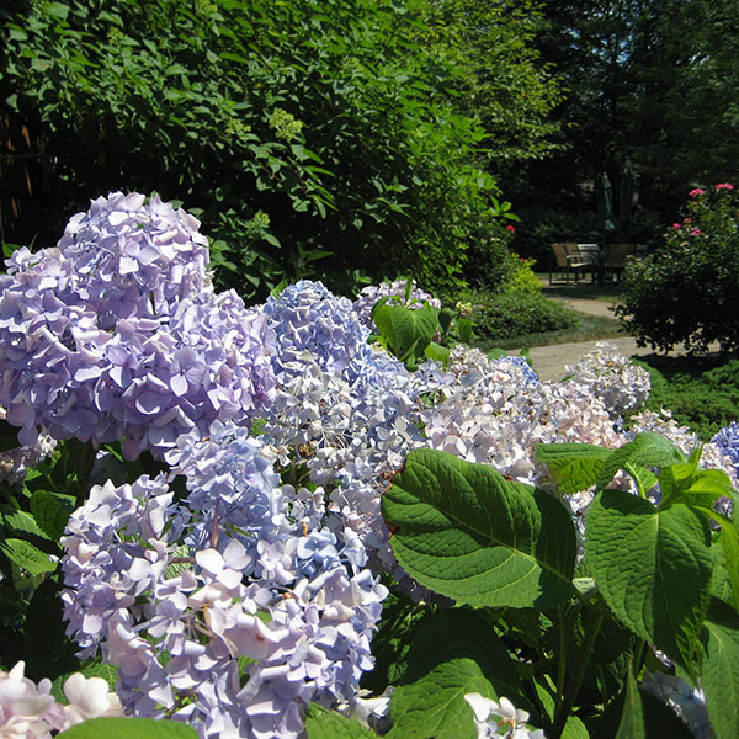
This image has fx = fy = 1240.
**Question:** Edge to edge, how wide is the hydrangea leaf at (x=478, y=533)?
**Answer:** 0.084 meters

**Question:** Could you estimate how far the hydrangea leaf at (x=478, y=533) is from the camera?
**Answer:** 0.807 meters

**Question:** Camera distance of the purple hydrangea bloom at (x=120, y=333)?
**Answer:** 0.829 meters

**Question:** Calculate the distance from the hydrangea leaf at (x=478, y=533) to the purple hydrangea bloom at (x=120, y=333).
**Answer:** 0.271 meters

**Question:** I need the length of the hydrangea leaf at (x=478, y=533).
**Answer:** 0.131 meters

